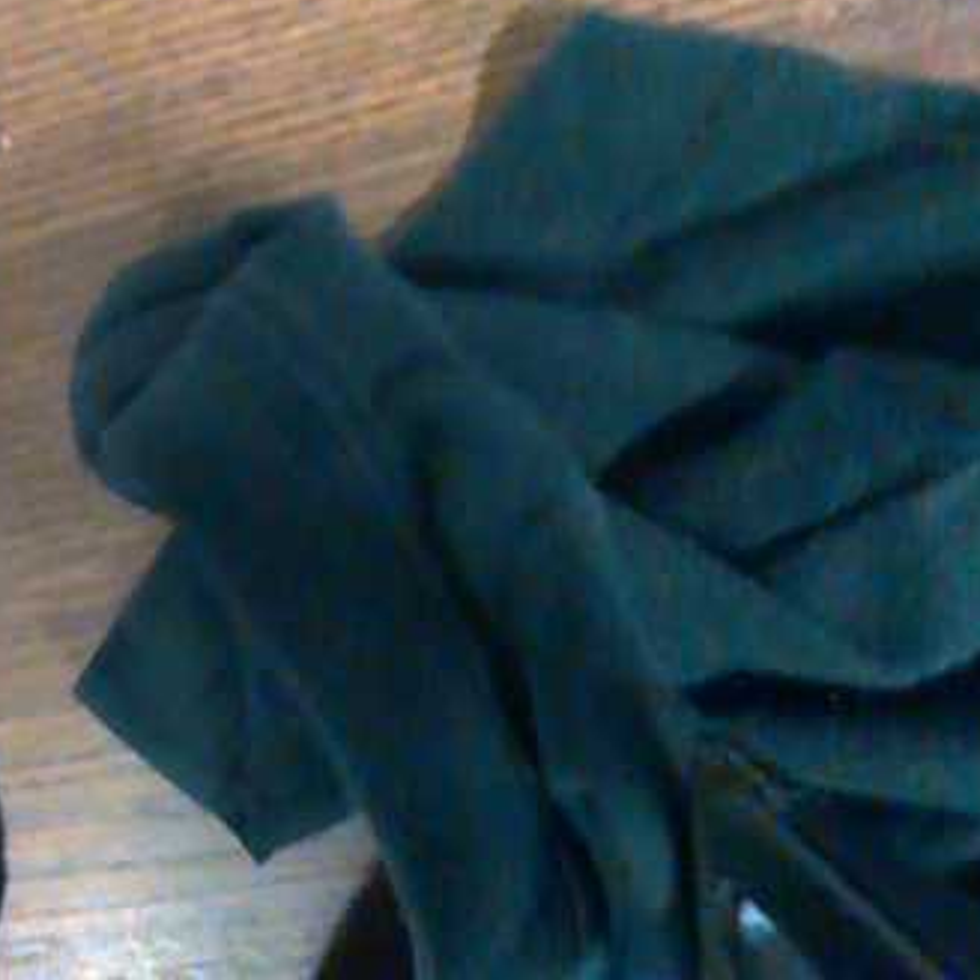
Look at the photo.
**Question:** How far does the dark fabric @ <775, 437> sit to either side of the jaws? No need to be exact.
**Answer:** Right 6 cm.

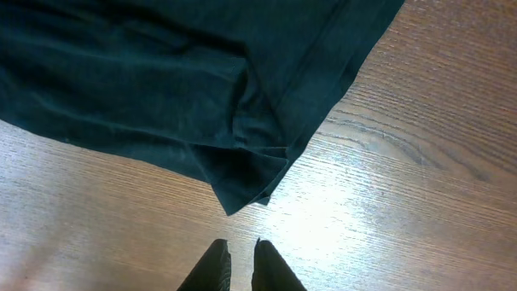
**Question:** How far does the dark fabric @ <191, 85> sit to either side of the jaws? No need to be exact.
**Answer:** Left 3 cm.

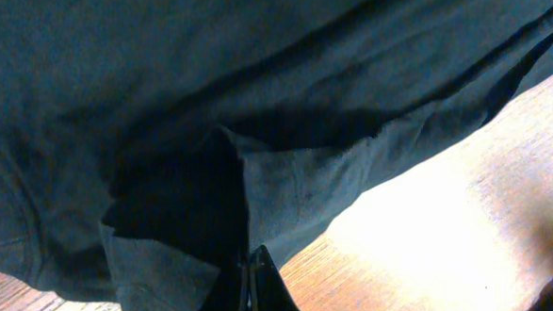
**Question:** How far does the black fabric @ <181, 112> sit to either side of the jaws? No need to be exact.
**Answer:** Left 4 cm.

